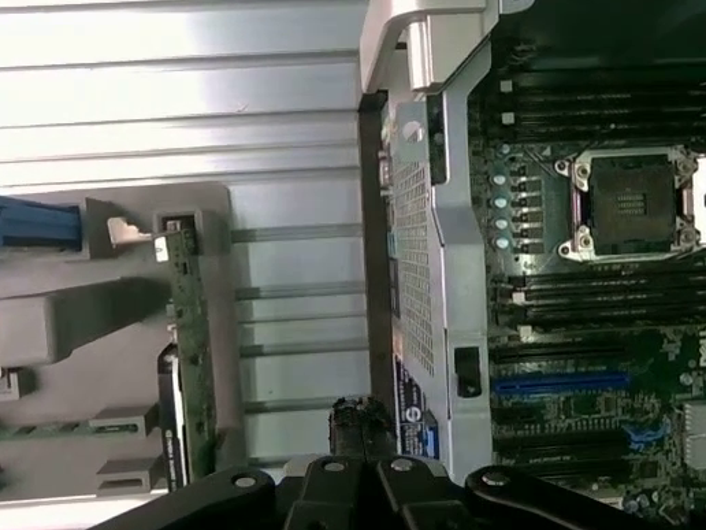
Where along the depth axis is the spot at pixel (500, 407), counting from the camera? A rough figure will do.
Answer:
37 cm.
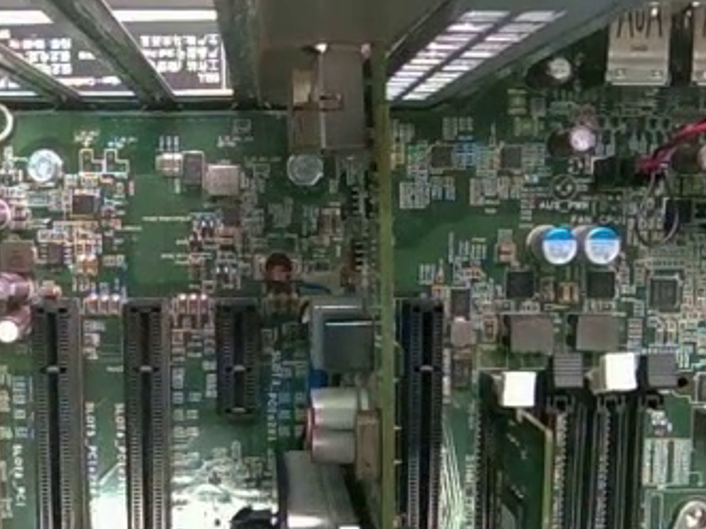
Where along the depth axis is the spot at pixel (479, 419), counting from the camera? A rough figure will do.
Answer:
20 cm.
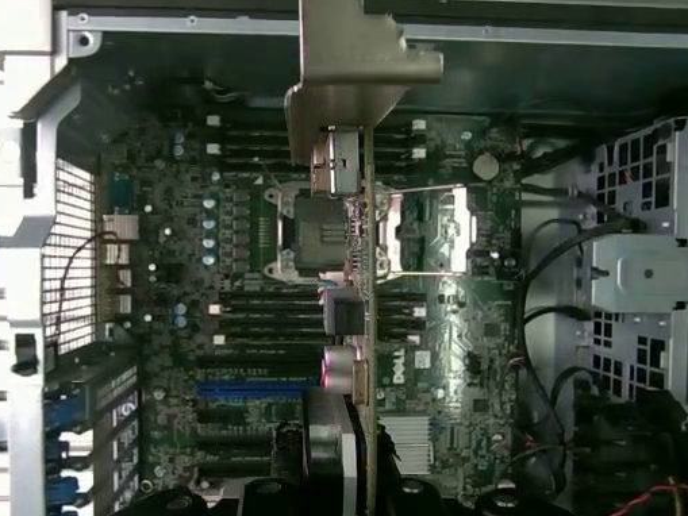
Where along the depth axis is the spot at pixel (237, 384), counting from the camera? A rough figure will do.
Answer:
39 cm.
